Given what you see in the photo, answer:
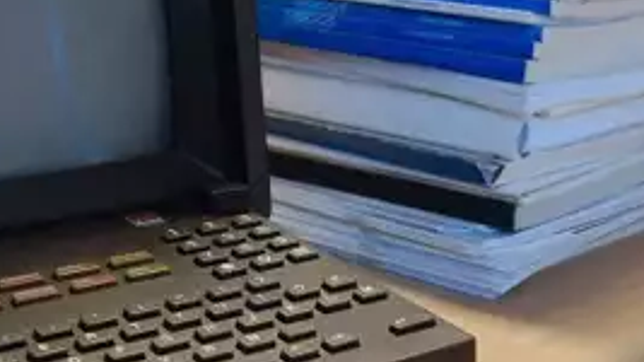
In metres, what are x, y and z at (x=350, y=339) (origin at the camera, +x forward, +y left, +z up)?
(0.52, -0.01, -0.06)

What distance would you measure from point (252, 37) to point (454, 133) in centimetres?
11

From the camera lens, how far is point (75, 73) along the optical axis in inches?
25.2

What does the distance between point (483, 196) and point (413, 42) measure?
0.28 feet

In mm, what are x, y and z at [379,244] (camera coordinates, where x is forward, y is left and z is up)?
(704, -29, -32)

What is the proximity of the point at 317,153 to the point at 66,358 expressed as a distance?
11.1 inches

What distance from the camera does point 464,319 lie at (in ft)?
2.06

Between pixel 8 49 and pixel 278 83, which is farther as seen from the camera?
pixel 278 83

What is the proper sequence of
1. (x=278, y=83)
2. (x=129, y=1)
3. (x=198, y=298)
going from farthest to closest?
(x=278, y=83), (x=129, y=1), (x=198, y=298)

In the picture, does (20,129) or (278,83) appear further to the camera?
(278,83)

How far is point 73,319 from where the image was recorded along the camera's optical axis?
0.52 metres

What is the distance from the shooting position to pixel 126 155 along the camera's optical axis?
66 centimetres

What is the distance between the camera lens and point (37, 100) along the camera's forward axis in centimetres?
63

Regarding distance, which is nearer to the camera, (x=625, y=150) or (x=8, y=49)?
(x=8, y=49)

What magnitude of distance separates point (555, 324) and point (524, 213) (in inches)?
2.9

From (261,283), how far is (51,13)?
0.17m

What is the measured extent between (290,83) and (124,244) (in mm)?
188

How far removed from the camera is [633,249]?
732 mm

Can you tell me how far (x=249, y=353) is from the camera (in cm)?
51

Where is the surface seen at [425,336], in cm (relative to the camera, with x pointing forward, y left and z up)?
(54, -4, -6)

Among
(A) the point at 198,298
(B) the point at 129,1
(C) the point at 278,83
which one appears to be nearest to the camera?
(A) the point at 198,298

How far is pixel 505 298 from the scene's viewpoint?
0.66m

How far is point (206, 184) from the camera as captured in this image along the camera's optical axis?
662 mm
